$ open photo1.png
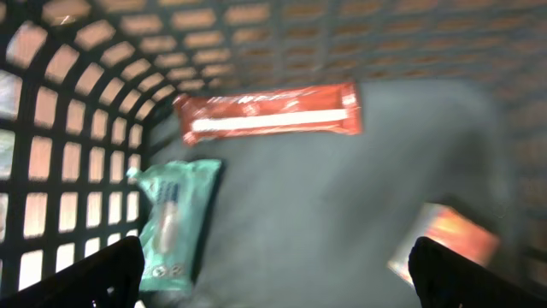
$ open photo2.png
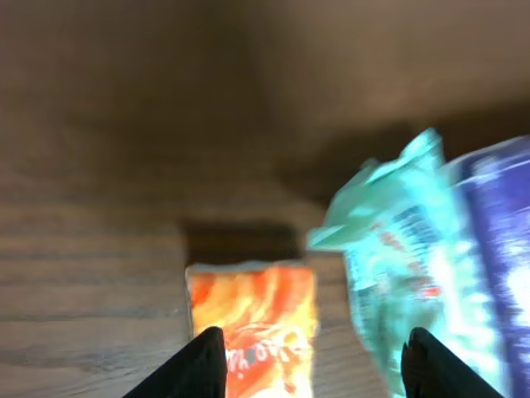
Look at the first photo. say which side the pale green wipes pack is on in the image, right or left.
left

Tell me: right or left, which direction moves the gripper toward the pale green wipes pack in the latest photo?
right

